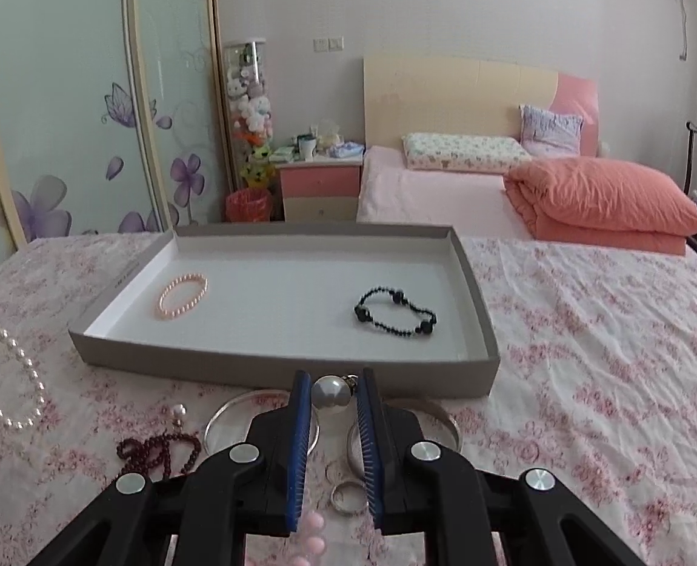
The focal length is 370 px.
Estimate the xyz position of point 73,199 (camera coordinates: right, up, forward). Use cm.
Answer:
(-95.1, 29.4, 102.1)

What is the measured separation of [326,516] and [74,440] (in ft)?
0.608

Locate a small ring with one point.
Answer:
(346, 498)

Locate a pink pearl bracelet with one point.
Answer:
[182, 296]

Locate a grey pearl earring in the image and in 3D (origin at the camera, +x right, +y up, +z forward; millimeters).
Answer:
(331, 391), at (-5, -36, 121)

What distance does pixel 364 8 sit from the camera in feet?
5.766

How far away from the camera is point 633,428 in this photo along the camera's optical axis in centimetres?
19.2

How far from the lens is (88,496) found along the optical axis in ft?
0.527

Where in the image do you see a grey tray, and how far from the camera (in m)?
(274, 363), 0.228 m

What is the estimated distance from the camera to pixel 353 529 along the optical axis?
0.162 meters

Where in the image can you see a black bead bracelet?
(394,312)

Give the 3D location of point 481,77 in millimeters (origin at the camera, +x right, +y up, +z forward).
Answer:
(786, 1195, 1852)

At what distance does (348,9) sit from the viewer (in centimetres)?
176.5

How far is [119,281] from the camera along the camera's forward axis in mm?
320

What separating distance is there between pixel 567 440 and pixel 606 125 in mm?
2619

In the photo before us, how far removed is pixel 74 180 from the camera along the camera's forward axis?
101.2 cm

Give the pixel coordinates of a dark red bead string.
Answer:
(159, 450)

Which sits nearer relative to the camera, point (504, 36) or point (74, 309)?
point (74, 309)

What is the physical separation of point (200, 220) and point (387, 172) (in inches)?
41.79

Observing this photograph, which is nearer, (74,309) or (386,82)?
(74,309)

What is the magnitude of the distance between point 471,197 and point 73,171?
1517mm

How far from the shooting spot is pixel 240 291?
35.1cm

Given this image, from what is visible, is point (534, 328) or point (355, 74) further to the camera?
point (355, 74)
